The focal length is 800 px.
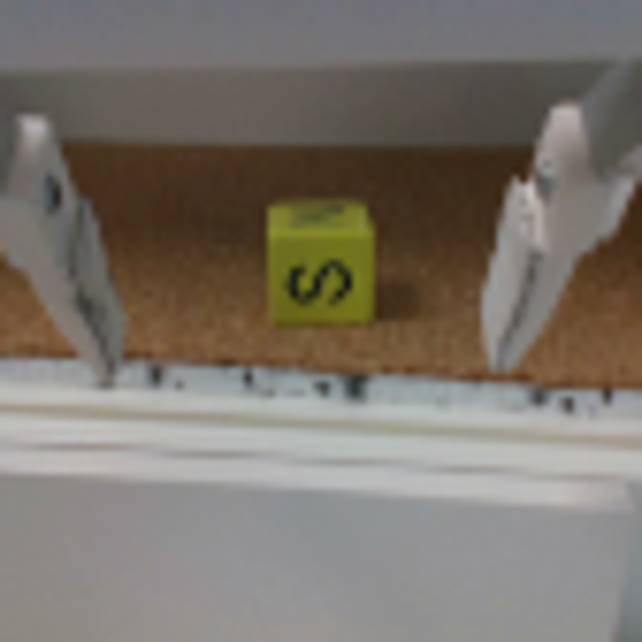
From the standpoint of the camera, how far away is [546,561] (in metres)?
0.219

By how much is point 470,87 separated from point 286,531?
14.73 inches

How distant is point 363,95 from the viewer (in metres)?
0.525

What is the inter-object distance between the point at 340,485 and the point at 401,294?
10.0 cm

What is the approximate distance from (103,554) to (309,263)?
0.360 feet

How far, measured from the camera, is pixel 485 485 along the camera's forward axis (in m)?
0.222

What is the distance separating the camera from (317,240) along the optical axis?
26.3 centimetres

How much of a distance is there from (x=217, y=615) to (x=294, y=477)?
0.051 meters

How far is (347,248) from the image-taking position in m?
0.264

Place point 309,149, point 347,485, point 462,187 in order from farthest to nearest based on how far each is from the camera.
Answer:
point 309,149
point 462,187
point 347,485

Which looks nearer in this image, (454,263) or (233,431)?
(233,431)

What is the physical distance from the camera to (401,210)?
0.397 m

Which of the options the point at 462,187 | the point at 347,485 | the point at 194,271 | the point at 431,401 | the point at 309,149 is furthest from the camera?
the point at 309,149

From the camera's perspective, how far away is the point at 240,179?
44.9cm

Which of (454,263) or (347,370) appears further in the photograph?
(454,263)

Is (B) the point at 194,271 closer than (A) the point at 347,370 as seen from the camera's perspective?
No

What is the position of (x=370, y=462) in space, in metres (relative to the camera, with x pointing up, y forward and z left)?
(-0.040, 0.229, -0.012)

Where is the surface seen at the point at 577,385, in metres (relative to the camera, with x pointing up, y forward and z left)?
(-0.019, 0.244, -0.075)

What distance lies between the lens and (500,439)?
0.237 m

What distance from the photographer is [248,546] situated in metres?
0.230

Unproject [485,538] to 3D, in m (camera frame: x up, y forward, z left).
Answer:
(-0.059, 0.220, -0.043)

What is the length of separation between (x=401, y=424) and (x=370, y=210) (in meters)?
0.176
